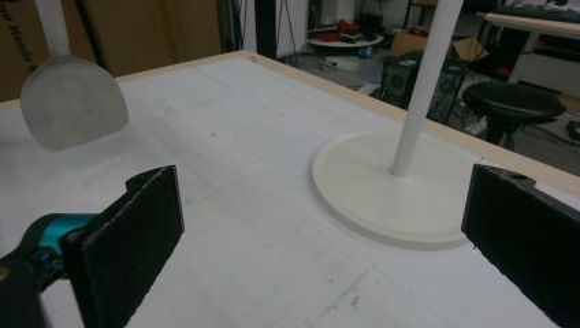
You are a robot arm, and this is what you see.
- Estimate depth: the point at (565, 114).
- 2009 mm
- Depth estimate for the point at (553, 304), please.
- 65 mm
- Compare the point at (218, 137) with the point at (45, 122): which one is closer to the camera?
- the point at (45, 122)
- Between the point at (416, 90) and the point at (469, 58), how much farther out is the latter?
- 2020 mm
- How far does the point at (346, 62) lie from the point of view of this shot?
- 2818 mm
- The point at (346, 62) from the point at (416, 90), distance?
- 2709 mm
